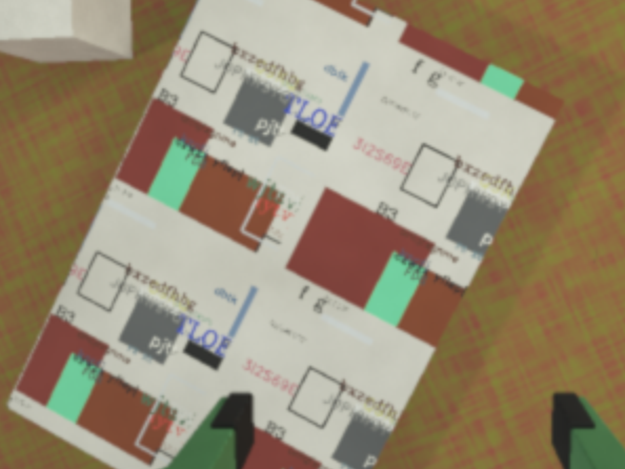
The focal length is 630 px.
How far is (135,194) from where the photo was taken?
11.65 inches

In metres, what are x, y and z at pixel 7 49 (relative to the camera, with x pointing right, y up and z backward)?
(-0.135, 0.083, -0.297)

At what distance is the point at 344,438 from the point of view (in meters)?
0.283

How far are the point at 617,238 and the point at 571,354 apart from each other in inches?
2.27

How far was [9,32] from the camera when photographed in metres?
0.277

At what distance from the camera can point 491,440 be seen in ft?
0.958

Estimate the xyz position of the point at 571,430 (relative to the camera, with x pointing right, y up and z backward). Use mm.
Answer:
(64, -49, -150)

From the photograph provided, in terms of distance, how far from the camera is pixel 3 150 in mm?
337

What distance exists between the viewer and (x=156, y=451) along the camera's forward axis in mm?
304

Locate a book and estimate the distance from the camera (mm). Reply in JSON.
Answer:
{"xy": [283, 245], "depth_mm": 282}

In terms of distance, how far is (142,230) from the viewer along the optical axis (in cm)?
29.7

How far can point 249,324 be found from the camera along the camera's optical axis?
0.289m
